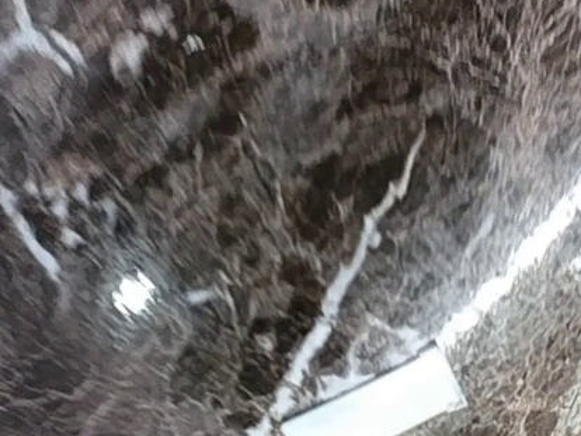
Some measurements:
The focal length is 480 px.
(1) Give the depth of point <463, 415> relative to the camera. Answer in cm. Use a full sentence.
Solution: In camera coordinates, point <463, 415> has a depth of 15.7 cm.
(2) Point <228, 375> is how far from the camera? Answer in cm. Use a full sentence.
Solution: Point <228, 375> has a depth from the camera of 15.6 cm.
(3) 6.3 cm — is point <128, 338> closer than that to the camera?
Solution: no
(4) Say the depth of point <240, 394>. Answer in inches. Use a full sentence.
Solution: Point <240, 394> appears at a camera distance of 6.2 in.
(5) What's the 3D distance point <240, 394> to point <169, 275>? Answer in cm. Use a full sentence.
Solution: Between point <240, 394> and point <169, 275>, the distance is 4.7 cm.
